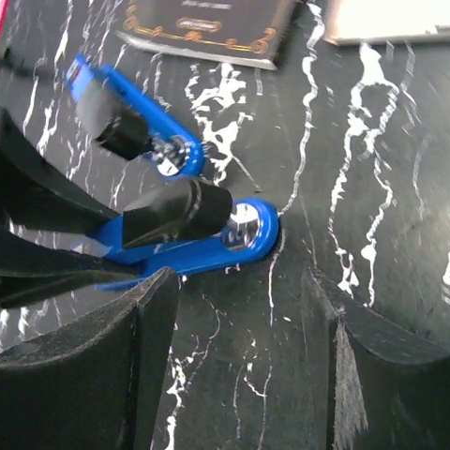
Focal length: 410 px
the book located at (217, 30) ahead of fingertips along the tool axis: 191 millimeters.
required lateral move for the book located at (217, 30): Left.
